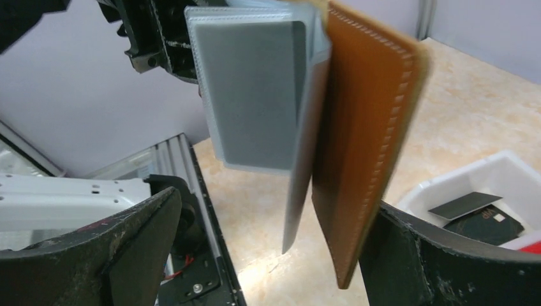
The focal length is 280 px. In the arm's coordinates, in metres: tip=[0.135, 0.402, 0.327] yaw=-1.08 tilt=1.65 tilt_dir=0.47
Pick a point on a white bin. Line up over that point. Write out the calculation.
White bin: at (498, 175)
Going straight down, the gripper lands: below the image
Error right in the image: about 0.302 m
Error up in the image: about 0.173 m
Image right, in the arm's axes = (cos(yaw), sin(yaw)) = (cos(-1.08), sin(-1.08)) = (0.471, -0.882)
Image up, in the arm's axes = (-sin(yaw), cos(yaw)) = (0.882, 0.471)
Move = error right * image right + error up * image up = 0.302 * (0.471, -0.882) + 0.173 * (0.882, 0.471) = (0.295, -0.185) m
New position = tip + move = (0.135, 0.402) + (0.295, -0.185) = (0.430, 0.217) m
Length of the move = sqrt(0.295^2 + (-0.185)^2) = 0.348 m
Lined up to begin with (within 0.02 m)? 0.348 >= 0.02, so no
